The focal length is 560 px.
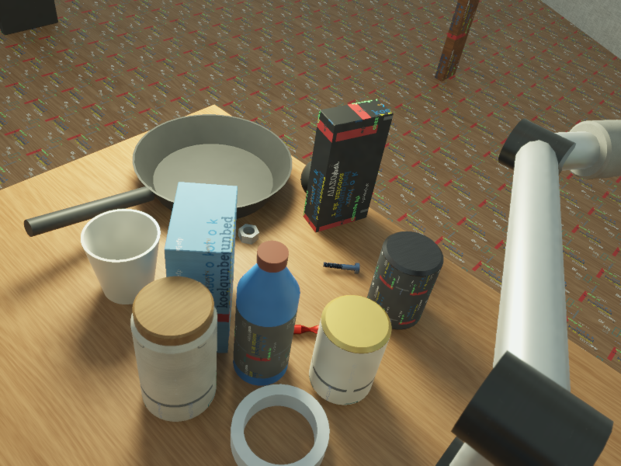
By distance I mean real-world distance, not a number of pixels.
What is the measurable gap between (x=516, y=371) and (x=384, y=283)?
1.263 ft

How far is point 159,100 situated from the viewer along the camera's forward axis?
233.6 cm

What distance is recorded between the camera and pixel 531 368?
0.944 feet

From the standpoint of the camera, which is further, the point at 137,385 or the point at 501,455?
the point at 137,385

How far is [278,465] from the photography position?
1.772 ft

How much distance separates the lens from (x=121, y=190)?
0.83m

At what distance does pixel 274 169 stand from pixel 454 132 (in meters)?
1.73

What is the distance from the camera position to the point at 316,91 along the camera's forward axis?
8.390 feet

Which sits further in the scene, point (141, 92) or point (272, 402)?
point (141, 92)

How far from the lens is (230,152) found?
929 millimetres

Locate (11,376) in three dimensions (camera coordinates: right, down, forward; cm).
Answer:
(-32.2, 15.4, 59.8)

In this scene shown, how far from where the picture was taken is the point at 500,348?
326 mm

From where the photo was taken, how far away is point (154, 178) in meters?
0.86

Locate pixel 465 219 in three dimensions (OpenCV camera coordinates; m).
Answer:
(0.564, -0.049, 2.022)

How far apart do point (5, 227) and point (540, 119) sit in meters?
2.47

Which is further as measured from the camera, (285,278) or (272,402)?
(272,402)

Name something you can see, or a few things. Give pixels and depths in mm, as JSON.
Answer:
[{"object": "pan", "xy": [195, 161], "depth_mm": 899}, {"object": "jar", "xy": [175, 347], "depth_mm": 494}, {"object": "nut", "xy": [248, 231], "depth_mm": 798}, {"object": "cup", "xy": [119, 244], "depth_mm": 698}]

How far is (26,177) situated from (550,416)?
1971 millimetres
